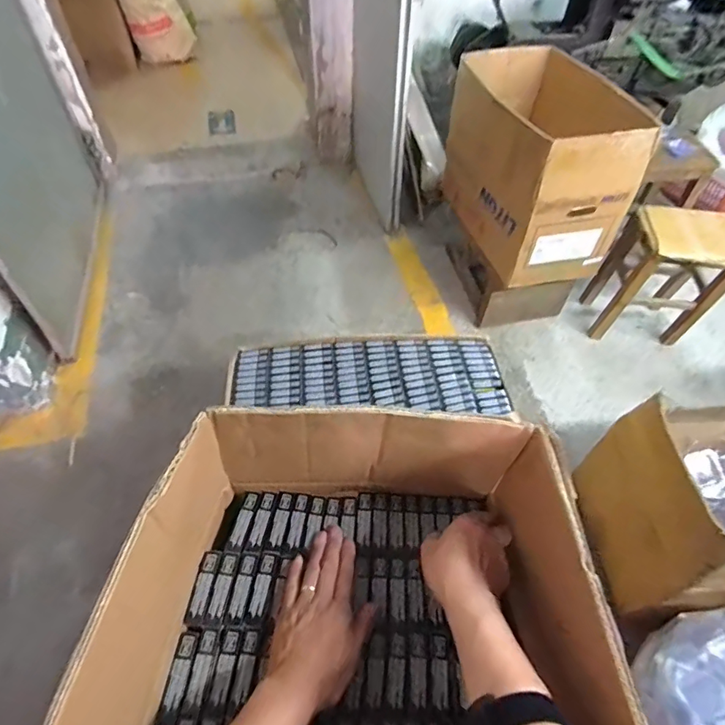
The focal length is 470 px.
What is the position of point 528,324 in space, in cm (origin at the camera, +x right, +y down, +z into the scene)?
(69.3, -16.0, 197.5)

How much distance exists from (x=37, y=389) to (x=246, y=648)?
1.404m

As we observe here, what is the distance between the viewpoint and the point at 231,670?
465mm

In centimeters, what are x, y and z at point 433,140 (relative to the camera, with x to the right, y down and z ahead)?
(30.6, -95.0, 203.1)

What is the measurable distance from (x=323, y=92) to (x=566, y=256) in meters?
1.528

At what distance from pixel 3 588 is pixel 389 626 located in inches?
51.47

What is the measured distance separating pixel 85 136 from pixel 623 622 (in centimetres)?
269.5

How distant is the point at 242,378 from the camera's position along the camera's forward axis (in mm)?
1059

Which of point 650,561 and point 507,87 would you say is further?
point 507,87

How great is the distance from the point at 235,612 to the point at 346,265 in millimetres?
1678

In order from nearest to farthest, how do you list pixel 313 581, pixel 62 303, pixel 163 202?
pixel 313 581 → pixel 62 303 → pixel 163 202

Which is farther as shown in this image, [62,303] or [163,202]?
[163,202]

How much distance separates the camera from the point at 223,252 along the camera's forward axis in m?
2.047

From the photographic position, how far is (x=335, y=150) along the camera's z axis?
251.0 centimetres

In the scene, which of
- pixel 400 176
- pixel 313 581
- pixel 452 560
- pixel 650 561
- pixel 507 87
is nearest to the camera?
pixel 452 560

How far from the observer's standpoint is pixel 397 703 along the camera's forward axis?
0.454 m

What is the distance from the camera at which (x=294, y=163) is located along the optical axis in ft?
8.525

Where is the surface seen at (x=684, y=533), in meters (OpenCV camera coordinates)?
(0.682, 0.362, 1.004)

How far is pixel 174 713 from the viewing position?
442 mm

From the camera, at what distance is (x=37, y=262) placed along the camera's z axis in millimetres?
1391

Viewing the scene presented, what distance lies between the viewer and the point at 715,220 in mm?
1587

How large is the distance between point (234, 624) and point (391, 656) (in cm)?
16.3

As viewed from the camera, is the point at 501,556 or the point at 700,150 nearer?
the point at 501,556
